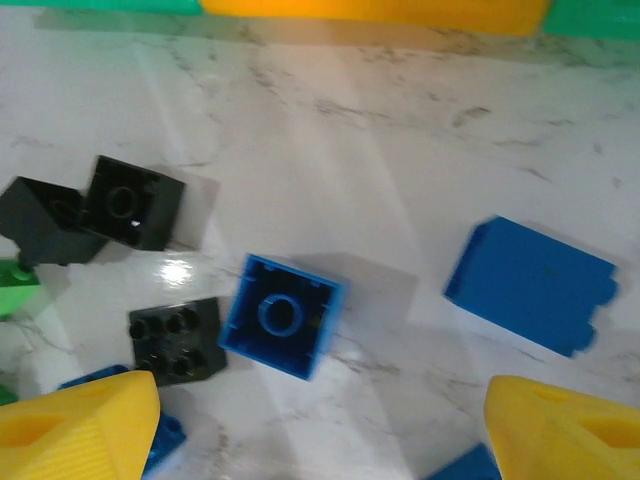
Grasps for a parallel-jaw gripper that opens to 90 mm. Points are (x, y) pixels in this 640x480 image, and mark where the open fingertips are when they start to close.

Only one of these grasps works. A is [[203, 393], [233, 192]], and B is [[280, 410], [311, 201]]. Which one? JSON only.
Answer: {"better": "B", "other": "slips"}

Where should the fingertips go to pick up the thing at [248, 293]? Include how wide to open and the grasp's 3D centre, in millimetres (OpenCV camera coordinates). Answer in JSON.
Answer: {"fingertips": [[235, 284], [367, 330]], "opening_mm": 55, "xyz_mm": [-8, 24, 152]}

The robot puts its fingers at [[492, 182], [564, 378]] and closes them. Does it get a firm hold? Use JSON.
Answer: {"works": true}

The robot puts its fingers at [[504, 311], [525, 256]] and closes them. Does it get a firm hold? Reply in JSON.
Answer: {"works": false, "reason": "too_narrow"}

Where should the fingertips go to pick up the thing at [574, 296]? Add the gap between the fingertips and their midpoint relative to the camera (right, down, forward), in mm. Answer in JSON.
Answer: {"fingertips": [[482, 350], [547, 216]], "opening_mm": 55, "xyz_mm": [72, 15, 143]}

